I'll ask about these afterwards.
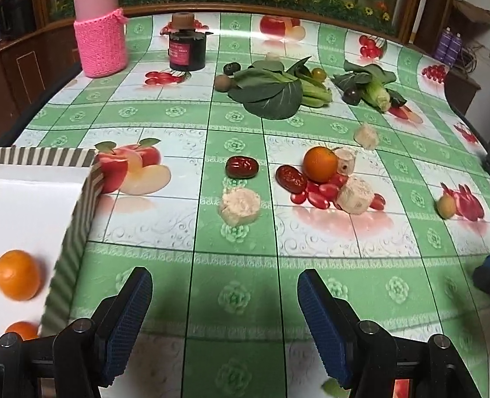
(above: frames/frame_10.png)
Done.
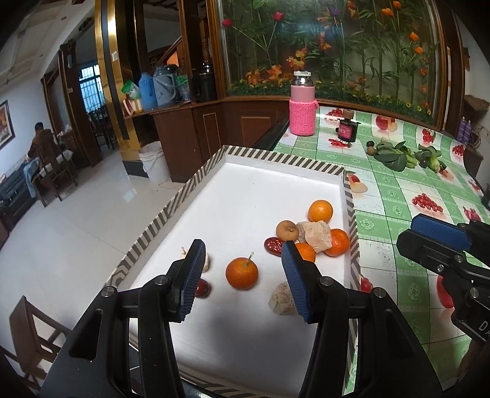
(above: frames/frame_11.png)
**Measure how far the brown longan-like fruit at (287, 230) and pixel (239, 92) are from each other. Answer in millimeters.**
approximately 1367 millimeters

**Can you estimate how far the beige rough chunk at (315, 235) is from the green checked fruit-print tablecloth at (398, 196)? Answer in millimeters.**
approximately 231 millimeters

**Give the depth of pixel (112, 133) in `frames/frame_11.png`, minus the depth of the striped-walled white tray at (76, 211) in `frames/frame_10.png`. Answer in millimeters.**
2893 millimeters

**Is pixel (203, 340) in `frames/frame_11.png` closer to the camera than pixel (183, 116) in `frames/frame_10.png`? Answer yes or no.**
yes

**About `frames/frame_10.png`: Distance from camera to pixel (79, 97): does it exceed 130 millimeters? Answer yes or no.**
yes

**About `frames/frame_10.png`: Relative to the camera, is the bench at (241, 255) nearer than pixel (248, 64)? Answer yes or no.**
yes

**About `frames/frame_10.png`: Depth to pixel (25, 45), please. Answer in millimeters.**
approximately 779 millimeters

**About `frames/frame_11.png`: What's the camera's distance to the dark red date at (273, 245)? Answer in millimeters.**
approximately 200 millimeters

